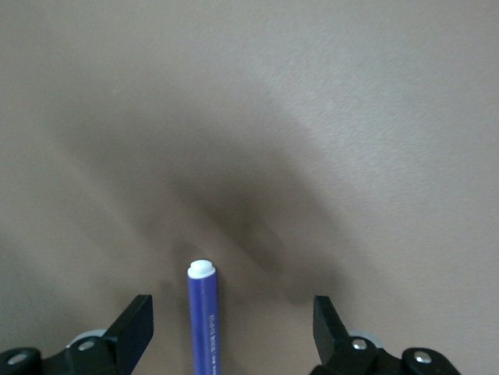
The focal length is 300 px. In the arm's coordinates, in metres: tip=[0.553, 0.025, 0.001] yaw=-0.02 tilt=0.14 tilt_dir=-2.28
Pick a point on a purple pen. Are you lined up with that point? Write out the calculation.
Purple pen: at (203, 316)
Going straight down, the gripper lands at: (235, 297)
Error right in the picture: about -0.017 m
Error up in the picture: about -0.007 m
Picture right, in the arm's axes = (cos(yaw), sin(yaw)) = (cos(-0.02), sin(-0.02)) = (1.000, -0.020)
Picture up, in the arm's axes = (-sin(yaw), cos(yaw)) = (0.020, 1.000)
Move = error right * picture right + error up * picture up = -0.017 * (1.000, -0.020) + (-0.007) * (0.020, 1.000) = (-0.017, -0.007) m
New position = tip + move = (0.553, 0.025) + (-0.017, -0.007) = (0.536, 0.018) m
Distance to move = sqrt((-0.017)^2 + (-0.007)^2) = 0.018 m
Lined up (within 0.02 m)? 0.018 < 0.02, so yes
